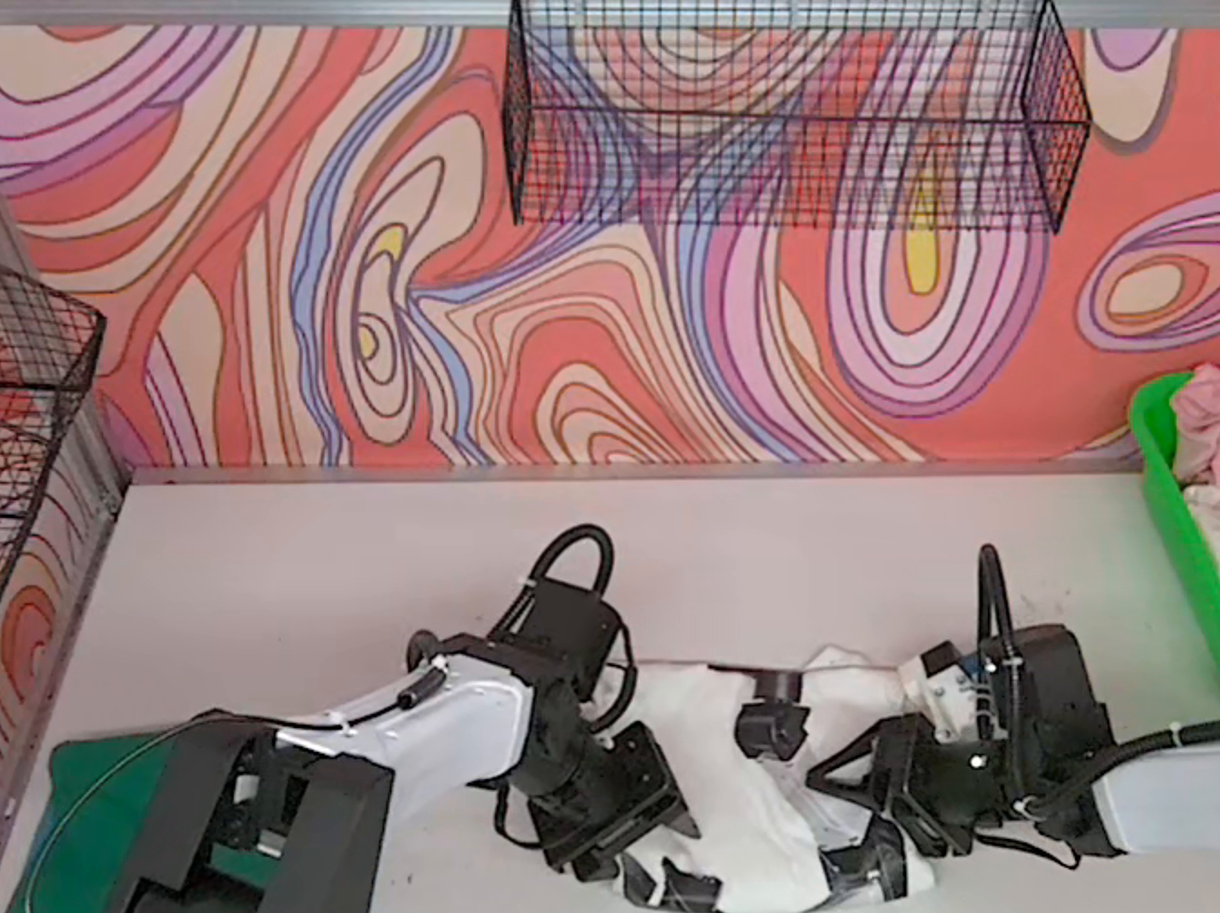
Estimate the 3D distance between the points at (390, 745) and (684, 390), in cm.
68.8
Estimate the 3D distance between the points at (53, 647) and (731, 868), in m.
0.647
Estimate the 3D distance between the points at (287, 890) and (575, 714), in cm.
28.9
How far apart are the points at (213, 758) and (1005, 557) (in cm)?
53.2
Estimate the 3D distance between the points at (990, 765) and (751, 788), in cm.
19.3
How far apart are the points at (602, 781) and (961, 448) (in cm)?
58.0
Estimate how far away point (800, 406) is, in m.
1.243
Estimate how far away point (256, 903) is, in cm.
54.1
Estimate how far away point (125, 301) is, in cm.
113.0
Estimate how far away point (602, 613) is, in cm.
86.7
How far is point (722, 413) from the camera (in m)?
1.244
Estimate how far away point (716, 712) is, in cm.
104.3
